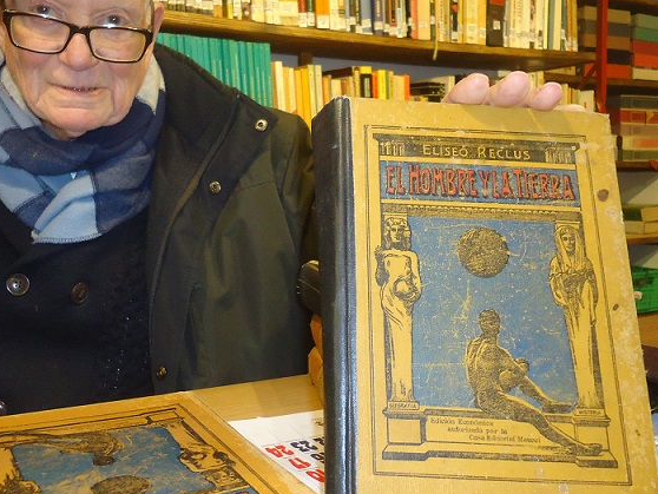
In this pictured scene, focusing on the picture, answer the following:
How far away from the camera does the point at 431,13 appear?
231 cm

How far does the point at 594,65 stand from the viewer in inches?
112

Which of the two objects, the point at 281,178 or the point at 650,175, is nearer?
the point at 281,178

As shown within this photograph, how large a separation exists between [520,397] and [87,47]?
80 cm

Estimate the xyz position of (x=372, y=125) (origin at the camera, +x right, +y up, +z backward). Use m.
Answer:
(0.03, 0.10, -0.52)

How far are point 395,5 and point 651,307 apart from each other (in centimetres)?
214

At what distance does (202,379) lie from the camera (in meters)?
1.06

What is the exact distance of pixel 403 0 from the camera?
2.25 m

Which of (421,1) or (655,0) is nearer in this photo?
(421,1)

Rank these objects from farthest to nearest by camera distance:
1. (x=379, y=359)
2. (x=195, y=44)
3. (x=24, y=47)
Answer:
(x=195, y=44) → (x=24, y=47) → (x=379, y=359)

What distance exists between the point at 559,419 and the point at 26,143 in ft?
2.98

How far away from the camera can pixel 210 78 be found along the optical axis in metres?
1.20

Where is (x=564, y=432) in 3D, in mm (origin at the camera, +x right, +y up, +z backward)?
(168, -133, -497)

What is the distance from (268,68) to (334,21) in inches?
10.7

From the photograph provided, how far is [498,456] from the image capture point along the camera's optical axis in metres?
0.48

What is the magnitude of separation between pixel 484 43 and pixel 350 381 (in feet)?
7.31

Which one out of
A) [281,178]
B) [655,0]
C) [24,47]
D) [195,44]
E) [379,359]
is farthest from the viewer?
[655,0]

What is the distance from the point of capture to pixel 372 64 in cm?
262

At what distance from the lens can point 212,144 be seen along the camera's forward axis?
113 centimetres

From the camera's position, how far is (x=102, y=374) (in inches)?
41.7

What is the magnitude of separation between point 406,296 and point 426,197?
0.27ft

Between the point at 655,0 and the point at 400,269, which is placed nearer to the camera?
the point at 400,269

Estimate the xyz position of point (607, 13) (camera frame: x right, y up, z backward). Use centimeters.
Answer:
(118, 100, -294)
